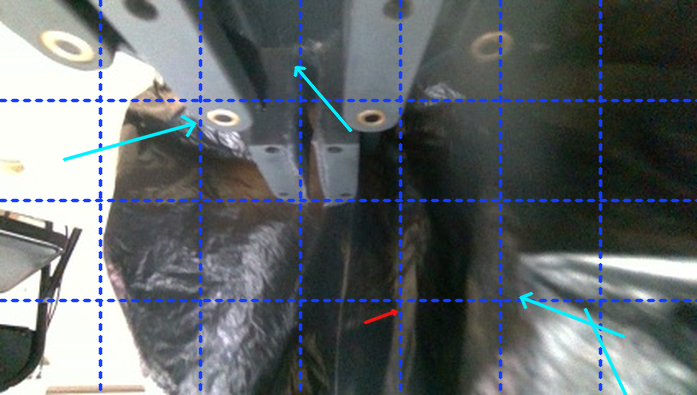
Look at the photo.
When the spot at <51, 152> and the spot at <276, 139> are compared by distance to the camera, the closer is the spot at <276, 139>.
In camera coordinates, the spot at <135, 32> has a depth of 4.8 centimeters.
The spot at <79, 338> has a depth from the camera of 124.8 centimeters.
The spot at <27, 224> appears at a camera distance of 88.8 centimeters.
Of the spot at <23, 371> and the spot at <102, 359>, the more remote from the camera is the spot at <102, 359>.
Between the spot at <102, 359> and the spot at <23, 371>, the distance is 57.5 centimeters.
